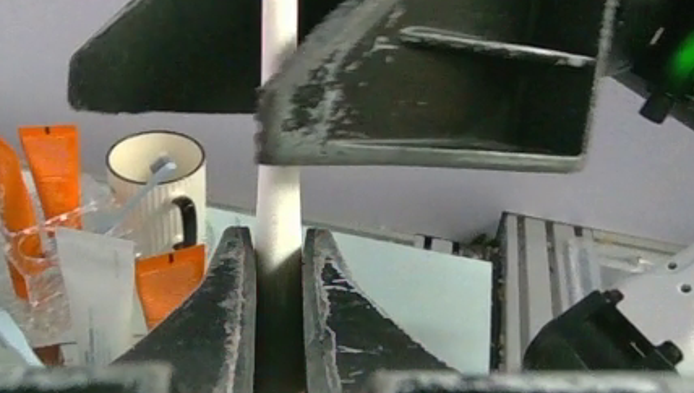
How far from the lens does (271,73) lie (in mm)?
124

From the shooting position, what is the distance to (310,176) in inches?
30.89

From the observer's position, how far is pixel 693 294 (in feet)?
1.378

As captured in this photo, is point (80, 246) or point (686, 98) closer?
point (686, 98)

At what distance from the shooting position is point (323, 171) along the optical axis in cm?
77.9

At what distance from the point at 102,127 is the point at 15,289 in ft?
0.903

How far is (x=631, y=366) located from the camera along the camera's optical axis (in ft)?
1.360

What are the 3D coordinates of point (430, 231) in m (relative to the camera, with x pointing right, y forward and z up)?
(0.091, 0.797, -0.038)

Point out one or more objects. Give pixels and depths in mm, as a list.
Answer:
- toothbrush (281,12): 122 mm

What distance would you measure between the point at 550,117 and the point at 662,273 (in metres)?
0.325

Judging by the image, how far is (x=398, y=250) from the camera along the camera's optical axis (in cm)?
70.4

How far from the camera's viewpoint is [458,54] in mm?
146

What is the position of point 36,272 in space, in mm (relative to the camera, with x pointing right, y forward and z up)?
(-258, 563, -62)

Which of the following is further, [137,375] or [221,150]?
[221,150]

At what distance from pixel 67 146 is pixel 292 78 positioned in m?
0.481

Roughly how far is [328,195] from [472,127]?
2.098 ft

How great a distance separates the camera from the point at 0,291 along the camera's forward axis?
0.573 metres

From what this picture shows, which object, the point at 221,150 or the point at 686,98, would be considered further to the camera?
the point at 221,150
